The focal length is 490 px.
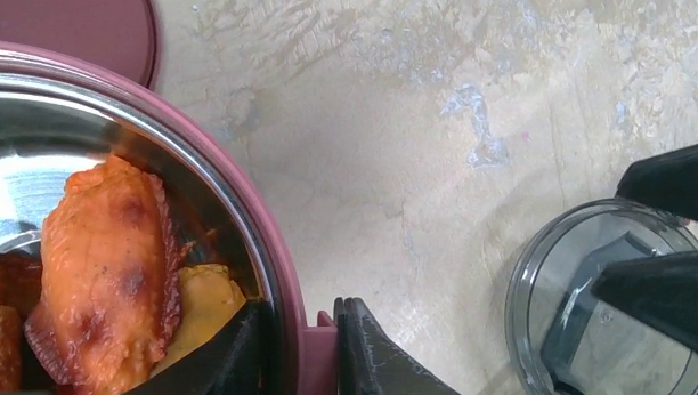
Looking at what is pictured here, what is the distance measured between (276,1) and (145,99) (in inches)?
7.70

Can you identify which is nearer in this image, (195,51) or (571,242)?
(195,51)

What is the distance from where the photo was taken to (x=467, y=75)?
1.067 ft

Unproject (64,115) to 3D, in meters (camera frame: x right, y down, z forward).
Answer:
(-0.075, -0.021, 0.128)

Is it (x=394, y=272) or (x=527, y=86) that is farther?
(x=527, y=86)

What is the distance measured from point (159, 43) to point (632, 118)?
0.323 meters

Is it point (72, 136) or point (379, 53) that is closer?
point (72, 136)

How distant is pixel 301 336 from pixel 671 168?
0.136 m

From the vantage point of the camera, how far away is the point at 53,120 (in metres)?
0.129

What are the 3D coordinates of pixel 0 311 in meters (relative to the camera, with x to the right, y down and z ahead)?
(-0.093, 0.030, 0.126)

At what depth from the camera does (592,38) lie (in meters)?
0.356

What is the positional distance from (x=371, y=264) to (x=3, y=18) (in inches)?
9.09

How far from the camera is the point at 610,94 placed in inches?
14.09

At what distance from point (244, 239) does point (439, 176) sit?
206 millimetres

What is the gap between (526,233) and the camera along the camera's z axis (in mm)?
331

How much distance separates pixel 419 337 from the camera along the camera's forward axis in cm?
30.4

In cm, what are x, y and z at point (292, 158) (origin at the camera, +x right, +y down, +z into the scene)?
(-3.3, -2.3, 28.8)

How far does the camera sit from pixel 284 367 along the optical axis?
12.0cm

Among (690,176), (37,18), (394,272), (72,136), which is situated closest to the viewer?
(72,136)

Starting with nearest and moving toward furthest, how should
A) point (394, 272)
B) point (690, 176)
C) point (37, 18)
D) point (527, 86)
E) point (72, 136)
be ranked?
1. point (72, 136)
2. point (690, 176)
3. point (37, 18)
4. point (394, 272)
5. point (527, 86)

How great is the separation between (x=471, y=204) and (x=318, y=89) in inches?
4.78

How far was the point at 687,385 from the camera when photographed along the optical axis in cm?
30.7

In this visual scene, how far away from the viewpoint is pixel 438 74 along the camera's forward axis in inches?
12.56
